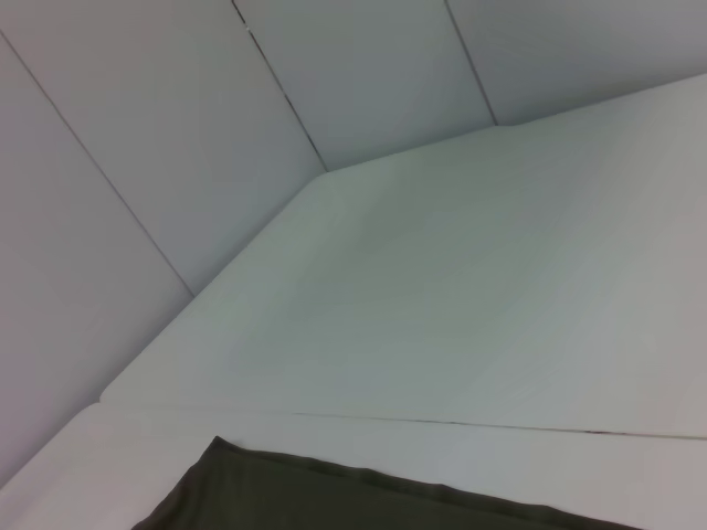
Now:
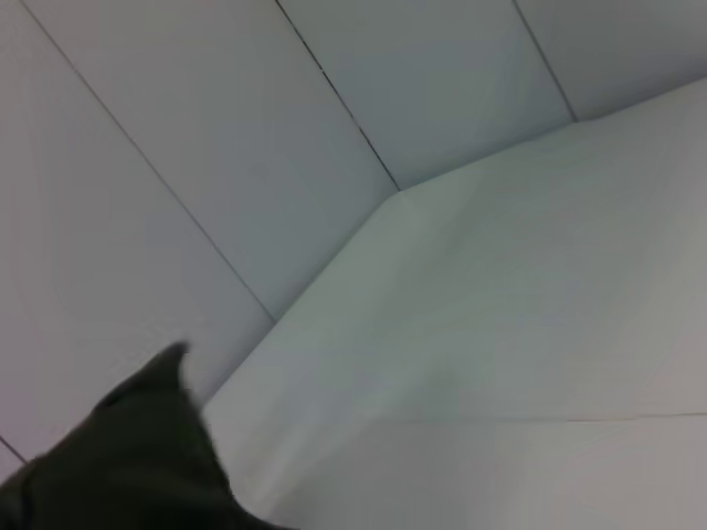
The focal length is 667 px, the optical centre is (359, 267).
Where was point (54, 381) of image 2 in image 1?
out of view
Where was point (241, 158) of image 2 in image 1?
[167, 130]
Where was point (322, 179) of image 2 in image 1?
[249, 155]
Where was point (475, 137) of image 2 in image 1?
[402, 128]
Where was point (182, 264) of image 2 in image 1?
[100, 235]
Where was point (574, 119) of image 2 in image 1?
[495, 123]
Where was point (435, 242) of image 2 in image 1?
[355, 232]
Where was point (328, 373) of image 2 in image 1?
[241, 356]
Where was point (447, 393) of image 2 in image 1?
[349, 388]
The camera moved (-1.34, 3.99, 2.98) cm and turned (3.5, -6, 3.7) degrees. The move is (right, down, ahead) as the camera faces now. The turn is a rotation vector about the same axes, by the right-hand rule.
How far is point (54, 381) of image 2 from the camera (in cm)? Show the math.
In image 1: out of view, so can't triangulate
Estimated depth: about 84.7 cm
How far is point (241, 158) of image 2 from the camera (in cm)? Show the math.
In image 1: (167, 130)
Lens distortion: small
Corrected for the turn = (167, 130) rotated by (-3.5, 6, -3.7) degrees = (235, 185)
Disparity in y = 185 - 158 = 27 px
Pixels from centre = 185 - 267 = -82 px
Depth = (focal length * move down - pixels from centre * move ahead) / disparity = (667 * 3.99 - (-82) * 2.98) / 27 = (2661.33 - (-244.36)) / 27 = 2905.69 / 27 = 107.6 cm
